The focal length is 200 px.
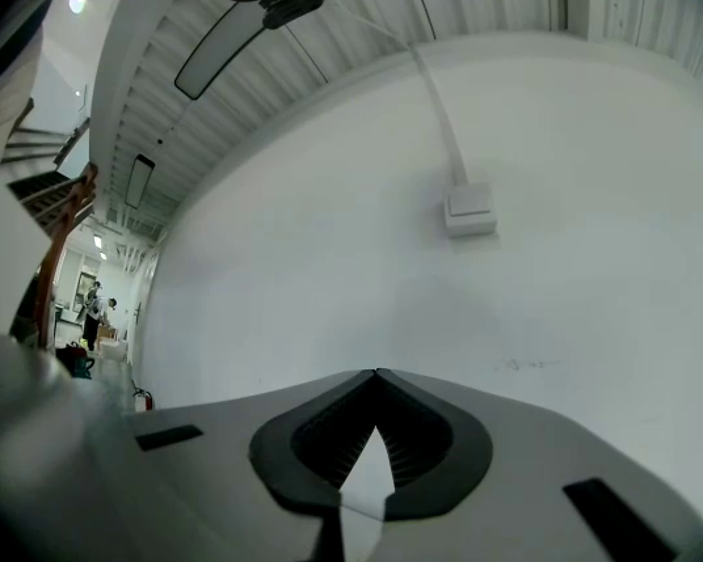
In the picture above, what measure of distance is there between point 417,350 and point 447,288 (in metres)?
0.118

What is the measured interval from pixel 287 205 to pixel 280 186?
144mm

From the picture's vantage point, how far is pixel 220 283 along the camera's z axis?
0.738 metres

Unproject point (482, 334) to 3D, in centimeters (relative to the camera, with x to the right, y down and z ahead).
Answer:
(20.3, 8.7, 26.7)

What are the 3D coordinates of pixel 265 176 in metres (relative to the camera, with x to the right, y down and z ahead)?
(-0.400, -0.470, 0.813)

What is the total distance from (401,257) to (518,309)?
0.227 metres

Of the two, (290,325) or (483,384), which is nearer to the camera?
(483,384)

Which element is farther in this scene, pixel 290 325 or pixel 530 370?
pixel 290 325

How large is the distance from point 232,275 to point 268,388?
0.436m

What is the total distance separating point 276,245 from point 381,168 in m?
0.381

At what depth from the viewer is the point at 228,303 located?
66.4cm

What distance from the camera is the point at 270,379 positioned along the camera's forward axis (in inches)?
18.29

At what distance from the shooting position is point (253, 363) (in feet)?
1.683

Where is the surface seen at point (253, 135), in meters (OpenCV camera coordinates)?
(-0.773, -1.088, 1.242)

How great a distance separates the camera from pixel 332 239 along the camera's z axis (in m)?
0.479

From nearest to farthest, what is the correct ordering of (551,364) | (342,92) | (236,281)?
(551,364), (236,281), (342,92)

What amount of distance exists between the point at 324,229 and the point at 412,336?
1.110ft

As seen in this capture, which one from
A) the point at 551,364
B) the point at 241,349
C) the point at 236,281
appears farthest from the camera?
the point at 236,281

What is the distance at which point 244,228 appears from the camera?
75.4 cm

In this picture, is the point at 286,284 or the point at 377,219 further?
the point at 286,284

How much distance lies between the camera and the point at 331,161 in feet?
1.915

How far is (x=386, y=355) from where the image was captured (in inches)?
13.34

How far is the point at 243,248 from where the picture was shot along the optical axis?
27.91 inches
